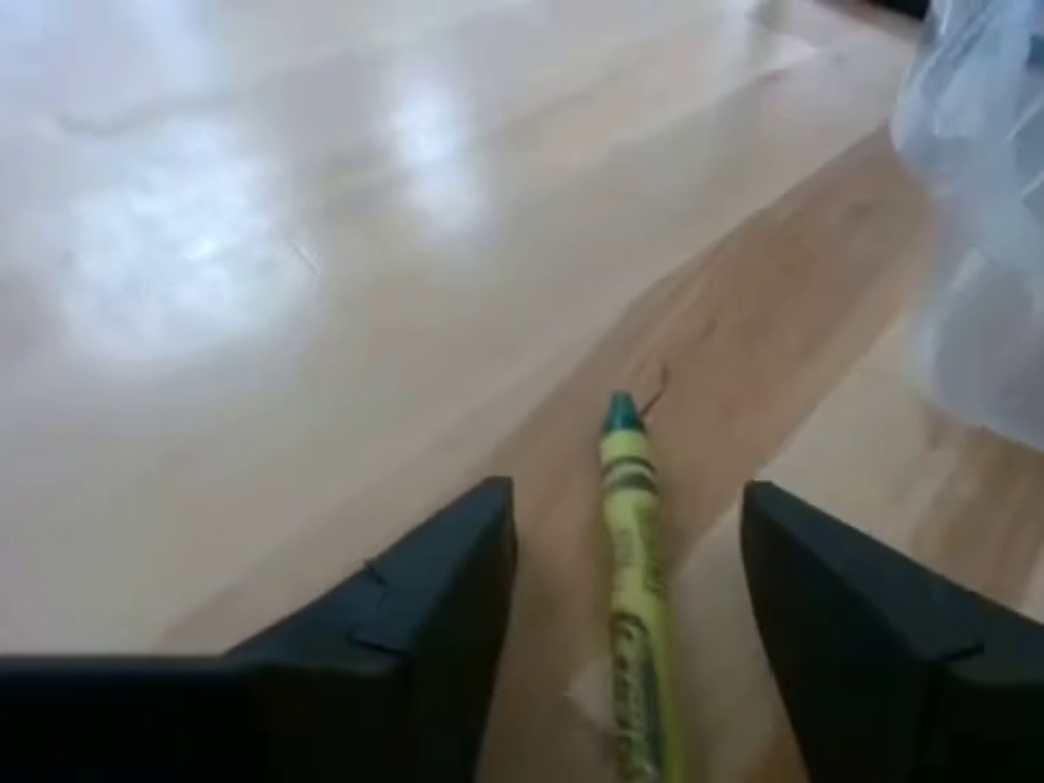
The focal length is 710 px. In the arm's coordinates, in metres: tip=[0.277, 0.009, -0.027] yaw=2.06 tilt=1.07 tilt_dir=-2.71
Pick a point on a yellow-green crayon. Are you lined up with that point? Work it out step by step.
Yellow-green crayon: pixel (625, 455)
Where the gripper would land, going straight down: (633, 520)
Gap right in the picture ≈ -0.002 m
Gap up in the picture ≈ 0.009 m
Picture right, in the arm's axes = (cos(yaw), sin(yaw)) = (cos(2.06), sin(2.06)) = (-0.470, 0.883)
Picture up, in the arm's axes = (-sin(yaw), cos(yaw)) = (-0.883, -0.470)
Move = gap right × picture right + gap up × picture up = -0.002 × (-0.470, 0.883) + 0.009 × (-0.883, -0.470) = (-0.007, -0.006) m
New position = tip + move = (0.277, 0.009) + (-0.007, -0.006) = (0.270, 0.003) m
Length of the move = √((-0.007)² + (-0.006)²) = 0.009 m
Lined up (within 0.02 m)? 0.009 < 0.02, so yes
